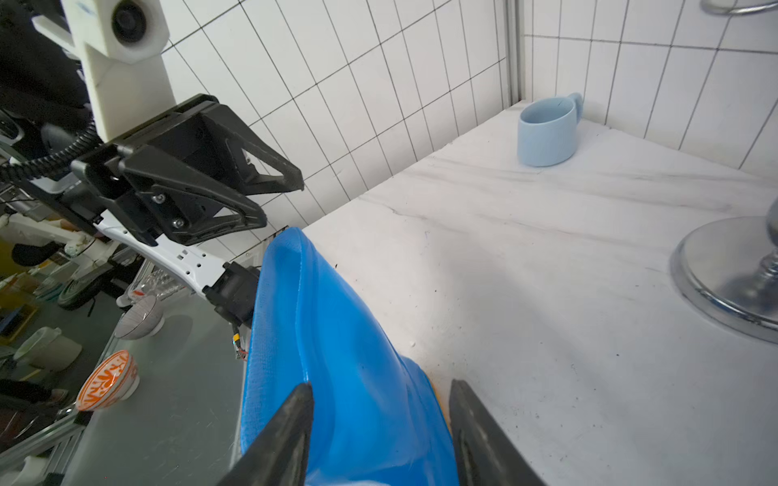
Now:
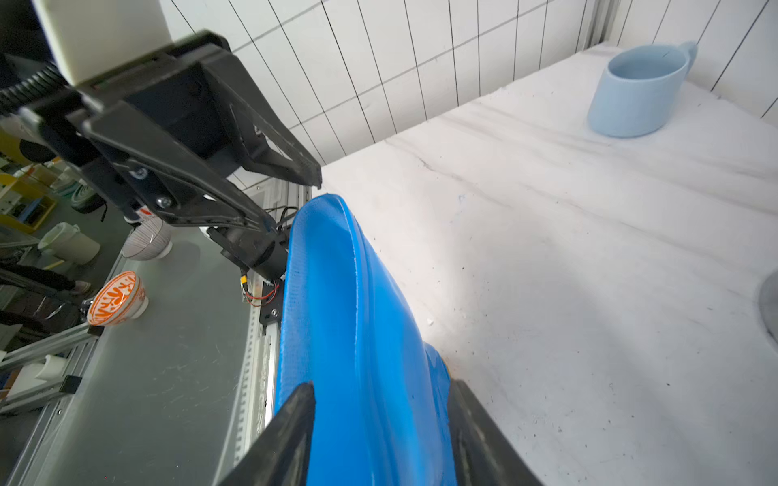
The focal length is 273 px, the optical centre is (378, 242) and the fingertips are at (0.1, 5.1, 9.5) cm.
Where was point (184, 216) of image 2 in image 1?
[195, 232]
